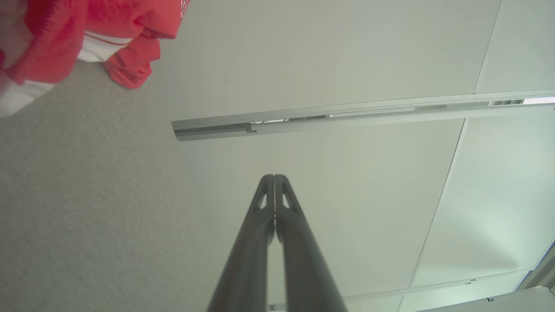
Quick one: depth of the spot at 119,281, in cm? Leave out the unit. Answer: 19.5
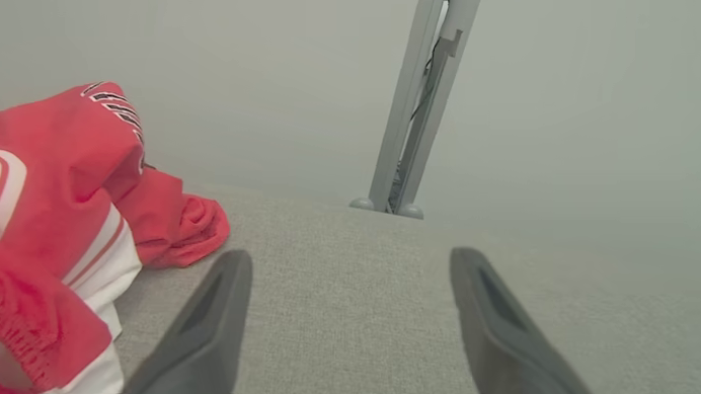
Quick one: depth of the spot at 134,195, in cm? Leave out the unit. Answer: 27.9
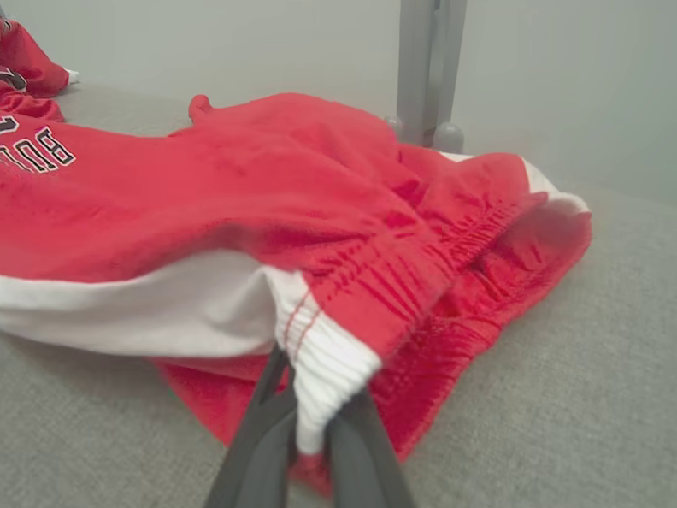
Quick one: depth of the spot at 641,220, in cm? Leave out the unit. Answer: 22.9
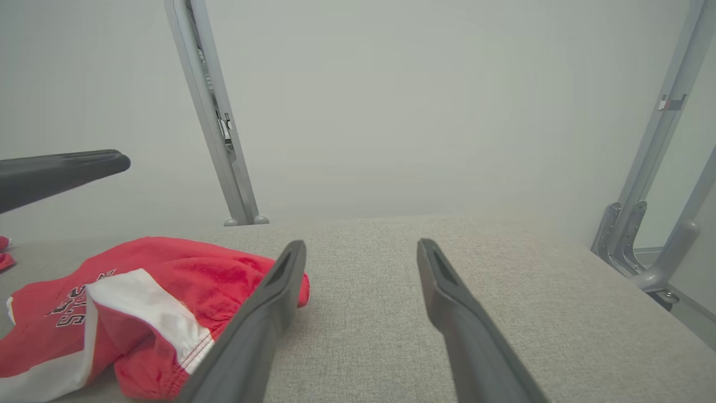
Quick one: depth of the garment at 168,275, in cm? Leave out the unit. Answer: 18.6
